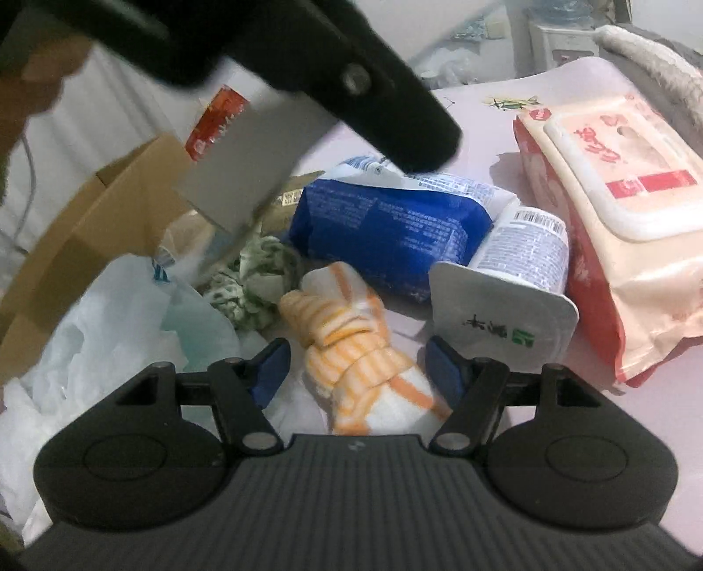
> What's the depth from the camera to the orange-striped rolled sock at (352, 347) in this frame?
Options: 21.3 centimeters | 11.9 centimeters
11.9 centimeters
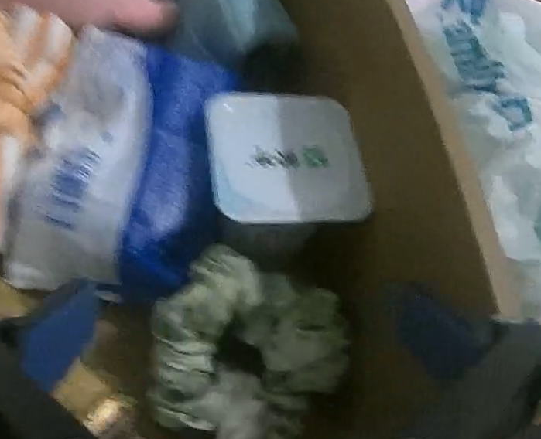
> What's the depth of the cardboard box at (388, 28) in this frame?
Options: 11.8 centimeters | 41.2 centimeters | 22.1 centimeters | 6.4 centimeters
22.1 centimeters
